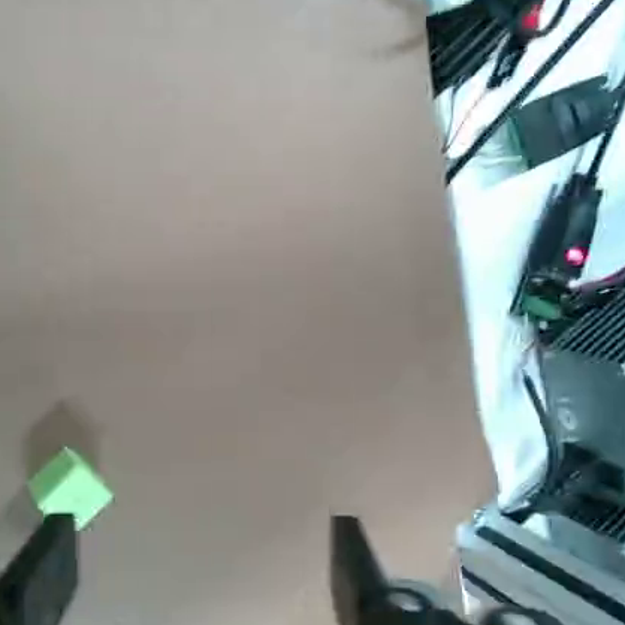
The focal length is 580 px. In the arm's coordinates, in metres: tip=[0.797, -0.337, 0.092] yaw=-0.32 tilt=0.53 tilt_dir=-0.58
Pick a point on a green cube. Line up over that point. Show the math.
Green cube: pixel (71, 486)
Spot straight below the gripper: (115, 430)
Gap right in the picture ~ -0.023 m
Gap up in the picture ~ -0.006 m
Picture right, in the arm's axes = (cos(yaw), sin(yaw)) = (cos(-0.32), sin(-0.32)) = (0.949, -0.315)
Picture up, in the arm's axes = (-sin(yaw), cos(yaw)) = (0.315, 0.949)
Move = gap right * picture right + gap up * picture up = -0.023 * (0.949, -0.315) + (-0.006) * (0.315, 0.949) = (-0.024, 0.002) m
Goal = tip + move = (0.797, -0.337) + (-0.024, 0.002) = (0.773, -0.335) m
Distance to move = sqrt((-0.024)**2 + 0.002**2) = 0.024 m
Lined up to begin with (within 0.02 m)? 0.024 >= 0.02, so no
